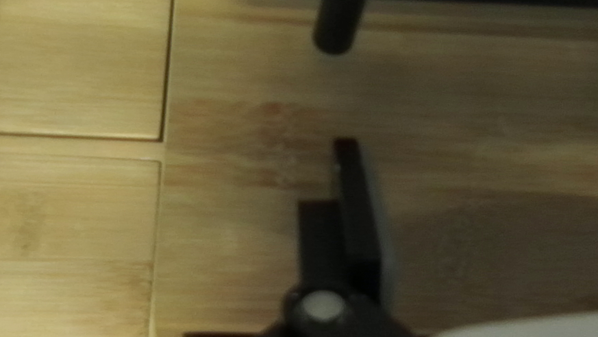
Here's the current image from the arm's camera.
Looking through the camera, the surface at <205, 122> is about 170 mm away.
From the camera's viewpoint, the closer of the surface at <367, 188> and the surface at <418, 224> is the surface at <367, 188>.
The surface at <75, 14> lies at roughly 255 mm from the camera.
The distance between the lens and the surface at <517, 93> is 180 mm.
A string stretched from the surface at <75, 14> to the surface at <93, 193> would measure 68 mm.
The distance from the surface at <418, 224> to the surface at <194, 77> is 63 mm.
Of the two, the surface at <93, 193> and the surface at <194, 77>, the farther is the surface at <93, 193>.
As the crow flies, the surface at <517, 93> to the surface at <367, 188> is 67 mm.
